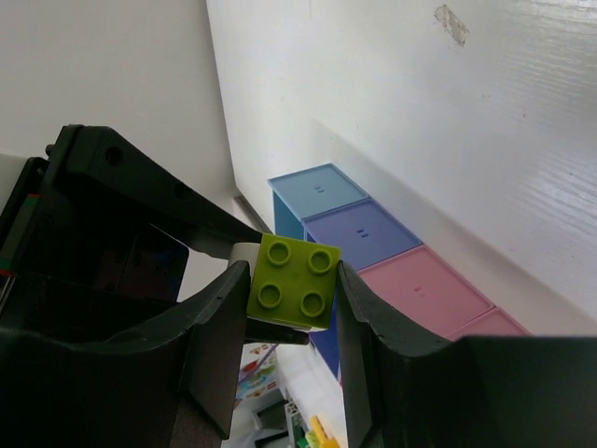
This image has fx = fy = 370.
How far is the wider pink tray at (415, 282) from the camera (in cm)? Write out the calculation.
Actual span ~ 7.2 cm
Edges: (388, 258), (463, 323)
Span in the image = sqrt((463 - 388)**2 + (323 - 258)**2) = 99 px
Depth = focal length * actual span / span in the image = 370 * 7.2 / 99 = 26.9 cm
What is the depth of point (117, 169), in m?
0.14
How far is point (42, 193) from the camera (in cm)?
12.7
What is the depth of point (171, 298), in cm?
20.1
